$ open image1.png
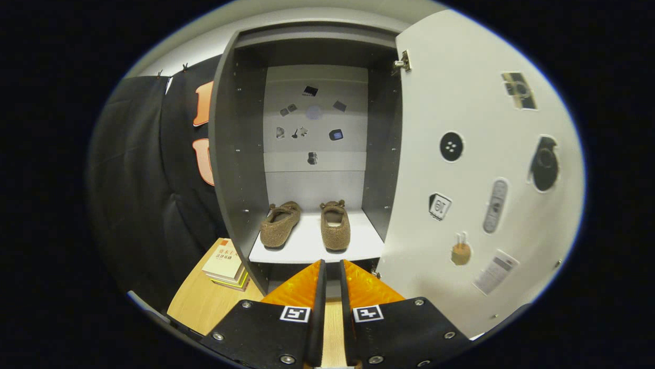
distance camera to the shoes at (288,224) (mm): 426
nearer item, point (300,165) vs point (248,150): point (248,150)
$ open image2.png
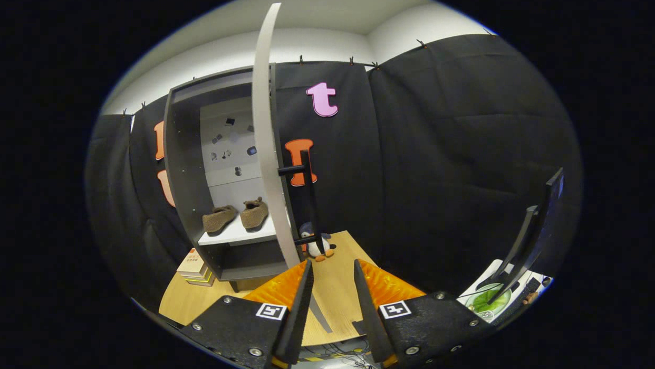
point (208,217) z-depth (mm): 486
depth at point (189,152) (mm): 518
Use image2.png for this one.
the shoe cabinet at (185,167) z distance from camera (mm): 484
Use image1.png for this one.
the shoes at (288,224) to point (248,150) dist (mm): 246
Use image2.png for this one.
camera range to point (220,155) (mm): 677
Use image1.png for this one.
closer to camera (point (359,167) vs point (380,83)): point (380,83)
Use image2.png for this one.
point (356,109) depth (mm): 884
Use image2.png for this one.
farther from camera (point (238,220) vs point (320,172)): point (320,172)
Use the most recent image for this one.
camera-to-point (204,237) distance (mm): 488
